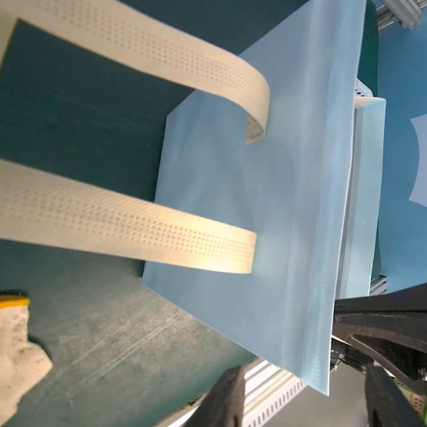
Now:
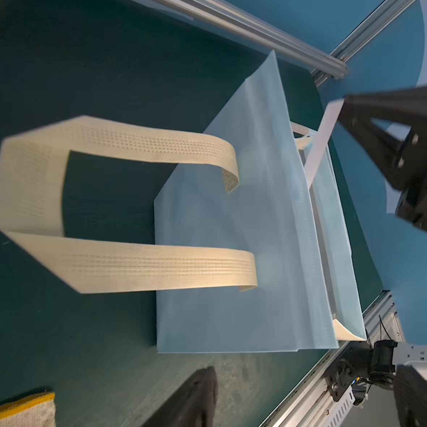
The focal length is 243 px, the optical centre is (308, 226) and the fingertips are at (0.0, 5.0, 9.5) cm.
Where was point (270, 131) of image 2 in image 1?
[324, 80]
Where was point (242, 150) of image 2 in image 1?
[280, 95]
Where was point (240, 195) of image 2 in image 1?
[261, 151]
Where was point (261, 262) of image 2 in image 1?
[263, 244]
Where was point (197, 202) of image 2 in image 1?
[210, 139]
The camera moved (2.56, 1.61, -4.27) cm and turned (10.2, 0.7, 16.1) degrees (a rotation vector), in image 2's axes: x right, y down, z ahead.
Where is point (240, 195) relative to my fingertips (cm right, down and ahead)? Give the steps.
Match in image 1: (261, 151)
Lens distortion: small
Without the rotation = (261, 151) rotated by (-10.2, -0.7, -16.1) degrees = (247, 211)
Parallax in y = 211 - 195 = 16 px
Pixels from centre = 211 - 226 = -15 px
Depth = (focal length * move down - pixels from centre * move ahead) / parallax = (243 * 1.61 - (-15) * (-4.27)) / 16 = (391.23 - 64.05) / 16 = 327.18 / 16 = 20.4 cm
Right of the camera ≈ -5.7 cm
Down from the camera ≈ -2.4 cm
Offset = (right, down, depth) - fingertips = (-5.7, -2.4, 20.4) - (0.0, 5.0, 9.5) = (-5.7, -7.4, 10.9) cm
Between the fingers? no
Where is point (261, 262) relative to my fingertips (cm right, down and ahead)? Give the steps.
Match in image 1: (263, 244)
Lens distortion: small
Without the rotation = (263, 244) rotated by (-10.2, -0.7, -16.1) degrees = (272, 301)
Parallax in y = 301 - 262 = 39 px
Pixels from centre = 301 - 226 = 75 px
Depth = (focal length * move down - pixels from centre * move ahead) / parallax = (243 * 1.61 - 75 * (-4.27)) / 39 = (391.23 - (-320.25)) / 39 = 711.48 / 39 = 18.2 cm
Right of the camera ≈ -3.6 cm
Down from the camera ≈ 2.5 cm
Offset = (right, down, depth) - fingertips = (-3.6, 2.5, 18.2) - (0.0, 5.0, 9.5) = (-3.6, -2.5, 8.7) cm
Between the fingers? no
